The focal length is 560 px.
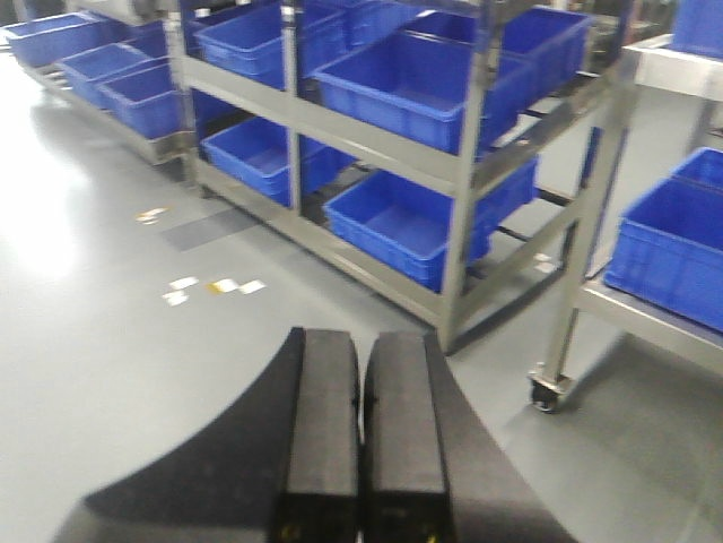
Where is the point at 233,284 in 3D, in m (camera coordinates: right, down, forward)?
(-0.371, 0.122, 1.786)

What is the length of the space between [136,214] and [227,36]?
74.8 centimetres

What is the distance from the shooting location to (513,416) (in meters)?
1.38

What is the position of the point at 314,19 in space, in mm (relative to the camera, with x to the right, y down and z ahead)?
(-120, -777, 1931)

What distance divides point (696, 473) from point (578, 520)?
1.057 feet

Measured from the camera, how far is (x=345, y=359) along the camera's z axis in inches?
4.18

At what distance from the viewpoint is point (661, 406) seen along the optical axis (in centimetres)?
141.5

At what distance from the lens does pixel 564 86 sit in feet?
5.38

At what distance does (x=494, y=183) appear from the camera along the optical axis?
1361mm

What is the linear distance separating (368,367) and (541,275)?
6.255 feet

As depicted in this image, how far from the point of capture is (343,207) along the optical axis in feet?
5.69

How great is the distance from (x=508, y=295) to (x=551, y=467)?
63.6 centimetres

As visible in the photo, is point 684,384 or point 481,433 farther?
point 684,384

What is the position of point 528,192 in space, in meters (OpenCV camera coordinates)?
(0.572, -0.171, 1.802)

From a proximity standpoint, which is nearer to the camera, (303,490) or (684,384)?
(303,490)

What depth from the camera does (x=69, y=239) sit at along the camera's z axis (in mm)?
1994

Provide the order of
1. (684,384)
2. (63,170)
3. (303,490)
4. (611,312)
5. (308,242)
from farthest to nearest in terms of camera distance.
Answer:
(63,170) > (308,242) > (684,384) > (611,312) > (303,490)

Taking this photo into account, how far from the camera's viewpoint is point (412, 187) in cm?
179.3

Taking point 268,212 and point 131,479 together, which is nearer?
point 131,479

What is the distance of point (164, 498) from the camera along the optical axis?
0.07 metres

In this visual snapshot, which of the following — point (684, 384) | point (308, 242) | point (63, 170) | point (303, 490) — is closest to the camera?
point (303, 490)

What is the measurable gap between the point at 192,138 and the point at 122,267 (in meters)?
0.65

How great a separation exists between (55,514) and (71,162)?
1.84 meters
